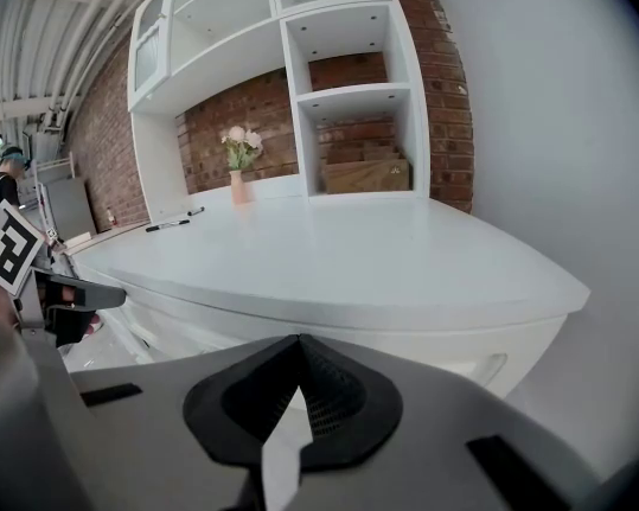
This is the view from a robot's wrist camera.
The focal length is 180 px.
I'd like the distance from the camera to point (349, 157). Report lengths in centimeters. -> Around 45.8 cm
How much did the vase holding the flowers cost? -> The price of the vase cannot be determined from the photo.
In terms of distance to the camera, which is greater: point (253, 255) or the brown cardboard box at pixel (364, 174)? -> The brown cardboard box at pixel (364, 174)
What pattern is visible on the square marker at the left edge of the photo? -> It bears a blocky black-and-white pattern.
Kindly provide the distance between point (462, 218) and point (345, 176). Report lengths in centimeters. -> Around 26.8 cm
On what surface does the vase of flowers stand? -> A white desktop
